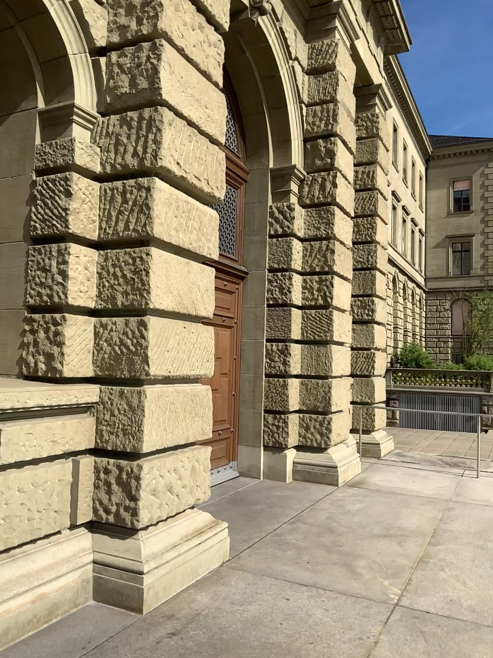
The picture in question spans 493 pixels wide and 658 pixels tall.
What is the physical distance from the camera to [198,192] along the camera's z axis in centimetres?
437

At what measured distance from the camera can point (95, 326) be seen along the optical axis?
3963 millimetres

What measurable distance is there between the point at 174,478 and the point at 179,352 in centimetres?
98

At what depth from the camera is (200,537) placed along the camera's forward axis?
164 inches

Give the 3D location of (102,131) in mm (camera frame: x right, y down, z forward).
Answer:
(-1085, -1448, 4137)

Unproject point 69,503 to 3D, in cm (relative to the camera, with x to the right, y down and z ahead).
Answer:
(-121, 124, 373)

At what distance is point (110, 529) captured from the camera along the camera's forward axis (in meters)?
3.89

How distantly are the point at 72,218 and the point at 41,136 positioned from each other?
721mm

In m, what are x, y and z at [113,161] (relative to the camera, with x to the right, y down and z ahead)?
(-1.00, -1.21, 4.11)

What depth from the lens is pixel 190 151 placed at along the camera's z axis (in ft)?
14.1

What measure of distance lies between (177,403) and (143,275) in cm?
101

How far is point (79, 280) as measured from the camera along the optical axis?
395 cm

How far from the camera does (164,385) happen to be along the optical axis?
4047 mm

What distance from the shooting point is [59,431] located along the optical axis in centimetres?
366

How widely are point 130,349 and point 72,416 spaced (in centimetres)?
61

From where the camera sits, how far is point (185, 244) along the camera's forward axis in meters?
4.26

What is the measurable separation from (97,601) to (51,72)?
3.84 m

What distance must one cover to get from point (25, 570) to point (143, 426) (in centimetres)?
111
